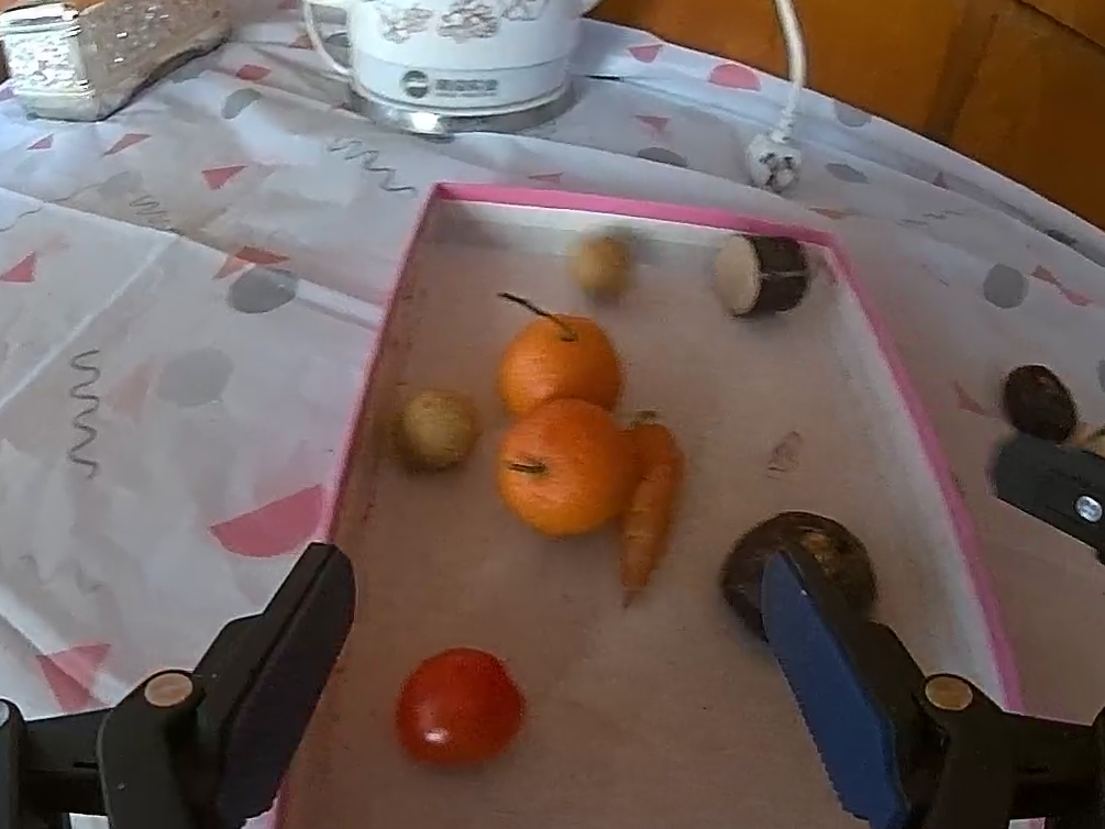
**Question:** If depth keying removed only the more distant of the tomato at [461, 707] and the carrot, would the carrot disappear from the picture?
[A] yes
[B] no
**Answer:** A

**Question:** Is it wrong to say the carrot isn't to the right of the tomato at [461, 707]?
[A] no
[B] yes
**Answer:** B

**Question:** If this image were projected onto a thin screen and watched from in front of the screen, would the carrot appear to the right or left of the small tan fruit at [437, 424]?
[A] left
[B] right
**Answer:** B

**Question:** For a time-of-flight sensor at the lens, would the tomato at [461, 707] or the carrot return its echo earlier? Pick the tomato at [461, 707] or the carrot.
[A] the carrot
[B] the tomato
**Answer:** B

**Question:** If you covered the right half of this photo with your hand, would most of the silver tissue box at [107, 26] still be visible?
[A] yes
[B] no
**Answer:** A

